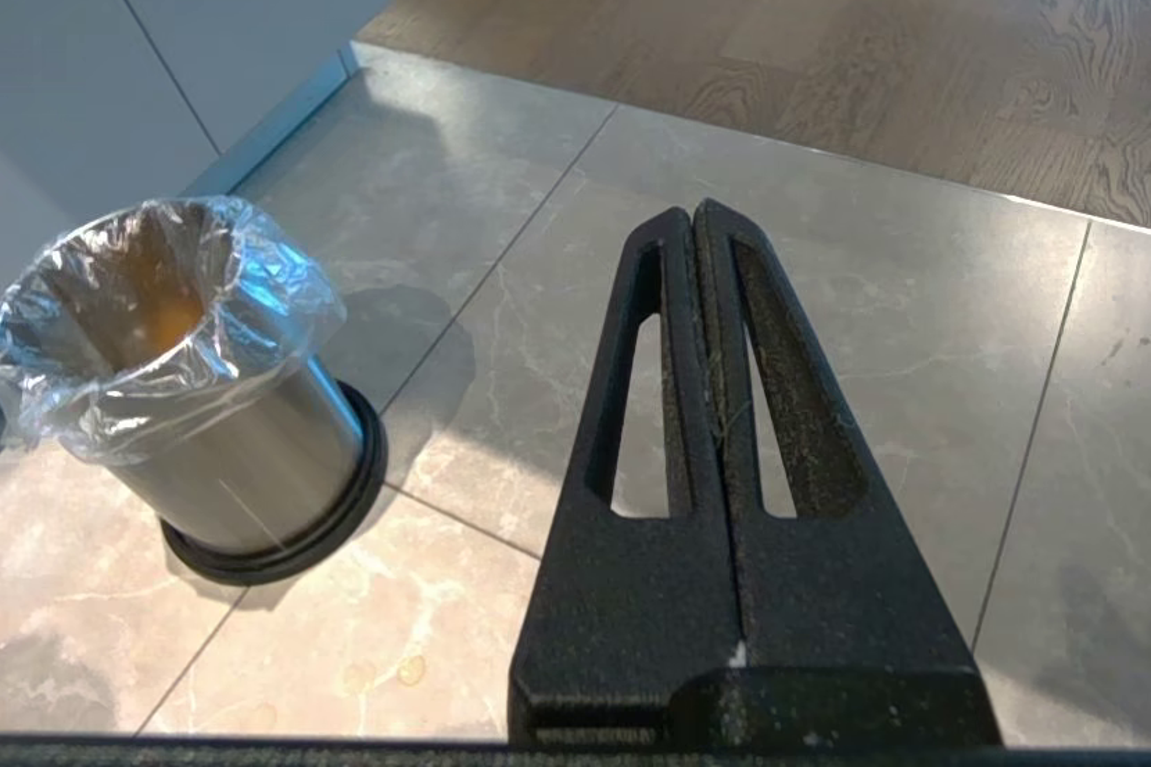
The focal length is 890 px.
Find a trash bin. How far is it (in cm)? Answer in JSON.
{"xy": [175, 379], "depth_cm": 62.4}
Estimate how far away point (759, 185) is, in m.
1.060
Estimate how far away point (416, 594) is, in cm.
79.5
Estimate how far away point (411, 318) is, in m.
0.999
